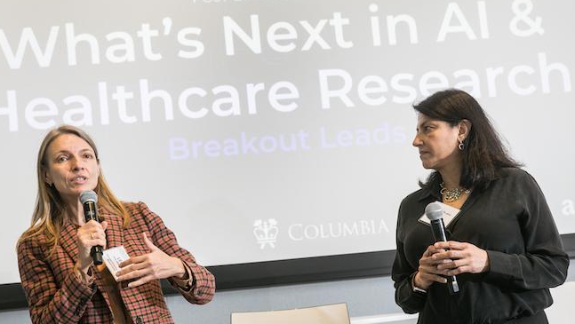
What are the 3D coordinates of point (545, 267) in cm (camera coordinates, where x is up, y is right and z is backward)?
(-32, 77, -205)

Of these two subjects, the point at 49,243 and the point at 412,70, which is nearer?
the point at 49,243

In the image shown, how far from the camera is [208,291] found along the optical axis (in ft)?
7.22

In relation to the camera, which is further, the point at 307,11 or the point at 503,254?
the point at 307,11

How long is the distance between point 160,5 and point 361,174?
149 cm

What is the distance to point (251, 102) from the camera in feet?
12.8

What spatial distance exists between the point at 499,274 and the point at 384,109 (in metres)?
2.02

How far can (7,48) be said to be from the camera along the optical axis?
12.7 ft

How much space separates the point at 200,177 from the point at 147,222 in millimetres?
1528

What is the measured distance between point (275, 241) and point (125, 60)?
1308mm

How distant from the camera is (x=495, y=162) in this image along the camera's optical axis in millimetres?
2237

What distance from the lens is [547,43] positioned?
3.99m

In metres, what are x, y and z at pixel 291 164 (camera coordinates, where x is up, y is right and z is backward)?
(-0.01, 0.03, -3.87)

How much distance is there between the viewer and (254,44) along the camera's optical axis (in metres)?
3.94

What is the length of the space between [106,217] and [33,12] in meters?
2.15

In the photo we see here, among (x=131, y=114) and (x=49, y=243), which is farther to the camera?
(x=131, y=114)

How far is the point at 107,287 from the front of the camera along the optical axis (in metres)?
2.10

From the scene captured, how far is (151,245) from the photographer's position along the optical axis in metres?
2.11

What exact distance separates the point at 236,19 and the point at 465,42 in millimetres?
1324

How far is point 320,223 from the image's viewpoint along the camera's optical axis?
12.6 ft

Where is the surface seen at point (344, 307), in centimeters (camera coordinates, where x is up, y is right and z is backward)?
(-73, 29, -345)
